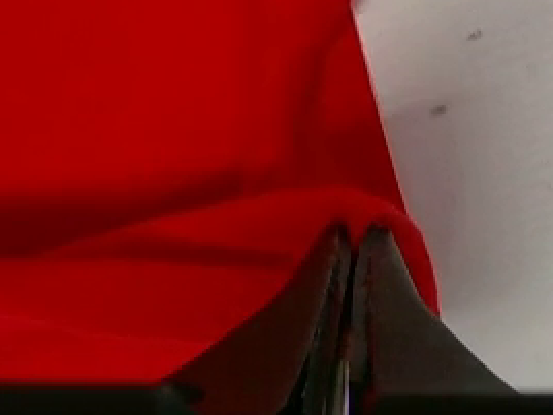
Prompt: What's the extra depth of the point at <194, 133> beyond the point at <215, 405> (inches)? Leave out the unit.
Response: 5.5

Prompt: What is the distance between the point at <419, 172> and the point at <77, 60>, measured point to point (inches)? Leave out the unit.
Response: 3.7

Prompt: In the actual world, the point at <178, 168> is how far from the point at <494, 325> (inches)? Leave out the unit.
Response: 4.0

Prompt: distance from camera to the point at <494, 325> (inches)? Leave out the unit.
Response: 9.3

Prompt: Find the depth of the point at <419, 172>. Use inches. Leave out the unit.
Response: 8.6

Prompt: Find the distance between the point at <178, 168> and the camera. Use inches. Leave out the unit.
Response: 8.6

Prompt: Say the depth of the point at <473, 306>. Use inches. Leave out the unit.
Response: 9.2

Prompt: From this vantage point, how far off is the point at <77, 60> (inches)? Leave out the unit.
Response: 8.3

